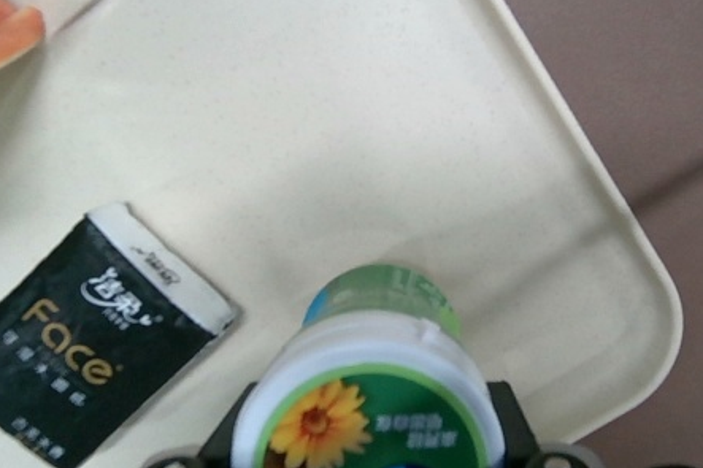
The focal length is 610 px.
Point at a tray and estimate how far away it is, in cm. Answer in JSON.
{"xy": [308, 89], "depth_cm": 19.8}
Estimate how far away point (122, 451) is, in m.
0.222
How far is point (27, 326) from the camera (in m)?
0.182
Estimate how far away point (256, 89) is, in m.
0.198
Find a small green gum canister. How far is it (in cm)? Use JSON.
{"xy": [368, 438], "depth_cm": 11.9}
